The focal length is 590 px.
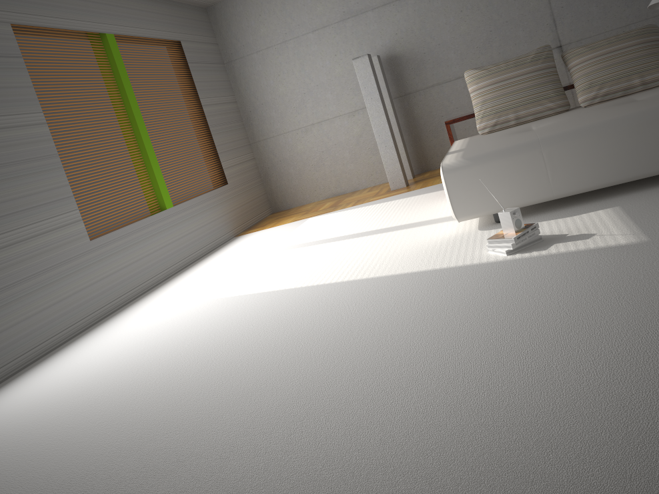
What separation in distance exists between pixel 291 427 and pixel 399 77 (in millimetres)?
6426

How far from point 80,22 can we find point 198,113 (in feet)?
7.80

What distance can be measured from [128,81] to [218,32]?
260cm

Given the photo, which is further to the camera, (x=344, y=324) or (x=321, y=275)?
(x=321, y=275)

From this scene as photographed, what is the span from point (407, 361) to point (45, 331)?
3.24 metres

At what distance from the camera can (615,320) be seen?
2228 millimetres

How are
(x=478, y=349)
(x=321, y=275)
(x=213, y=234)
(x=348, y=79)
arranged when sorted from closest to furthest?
(x=478, y=349) → (x=321, y=275) → (x=213, y=234) → (x=348, y=79)

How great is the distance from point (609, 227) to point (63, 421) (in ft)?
10.1

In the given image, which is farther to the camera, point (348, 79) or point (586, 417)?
point (348, 79)

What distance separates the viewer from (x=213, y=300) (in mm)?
4568

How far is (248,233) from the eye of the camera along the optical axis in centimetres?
761

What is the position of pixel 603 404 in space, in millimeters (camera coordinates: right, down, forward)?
(801, 457, 1758)

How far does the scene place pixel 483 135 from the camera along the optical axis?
202 inches

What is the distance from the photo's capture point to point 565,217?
3764 mm

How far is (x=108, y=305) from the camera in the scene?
5.23 metres

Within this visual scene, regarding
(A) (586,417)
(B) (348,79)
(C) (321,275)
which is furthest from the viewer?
(B) (348,79)

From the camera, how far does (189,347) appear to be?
11.7 feet

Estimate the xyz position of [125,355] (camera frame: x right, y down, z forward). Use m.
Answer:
(-1.30, 0.69, 3.85)

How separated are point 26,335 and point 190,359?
5.82 ft

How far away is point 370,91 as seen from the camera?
7.04 meters

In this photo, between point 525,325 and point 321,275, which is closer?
point 525,325

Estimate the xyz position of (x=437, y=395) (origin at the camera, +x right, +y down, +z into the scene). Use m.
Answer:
(0.38, 0.52, 2.11)

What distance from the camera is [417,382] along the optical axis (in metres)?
2.25
